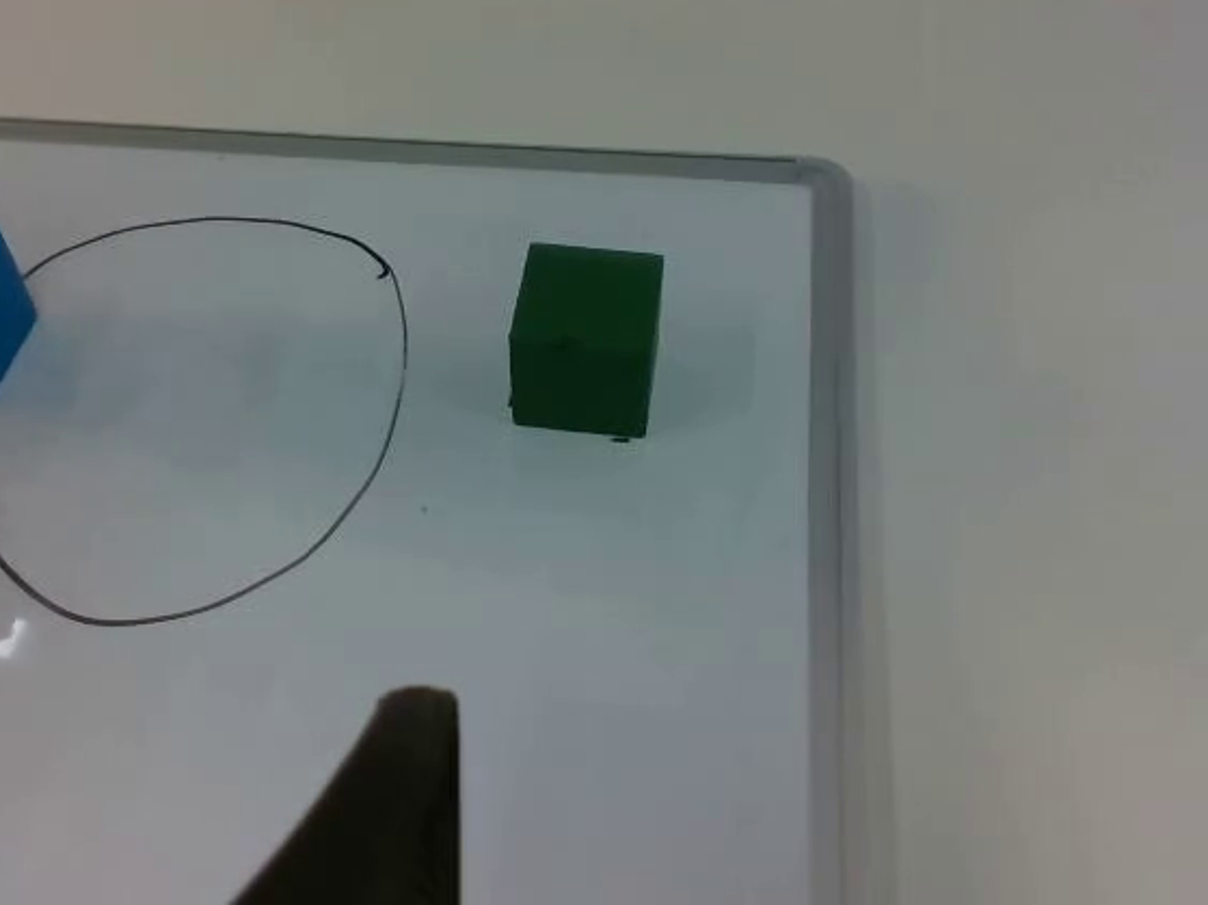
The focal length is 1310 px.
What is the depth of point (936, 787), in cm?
39.0
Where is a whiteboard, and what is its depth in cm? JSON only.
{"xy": [625, 603], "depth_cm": 43.4}
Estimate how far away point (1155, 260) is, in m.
0.53
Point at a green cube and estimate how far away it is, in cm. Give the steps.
Position in the image: (586, 322)
Edge pixels: (573, 431), (592, 249)
Apparent size = sqrt((592 - 573)**2 + (431 - 249)**2) = 183 px
Physical size ~ 6.6 cm
Distance from the camera = focal length * physical size / apparent size = 1310 * 6.6 / 183 = 47.2 cm
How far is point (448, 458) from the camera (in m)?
0.48
